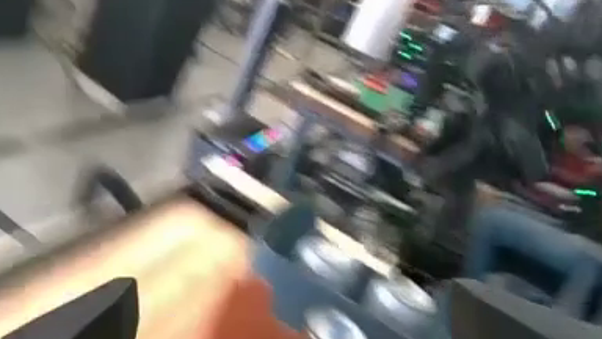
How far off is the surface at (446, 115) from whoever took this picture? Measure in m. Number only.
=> 0.60
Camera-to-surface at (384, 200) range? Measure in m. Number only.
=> 2.49
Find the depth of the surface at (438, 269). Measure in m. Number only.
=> 0.69
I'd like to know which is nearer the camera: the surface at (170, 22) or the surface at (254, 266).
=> surface at (254, 266)
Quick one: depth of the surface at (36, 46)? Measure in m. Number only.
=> 3.41
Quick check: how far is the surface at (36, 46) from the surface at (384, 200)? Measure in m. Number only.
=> 2.60
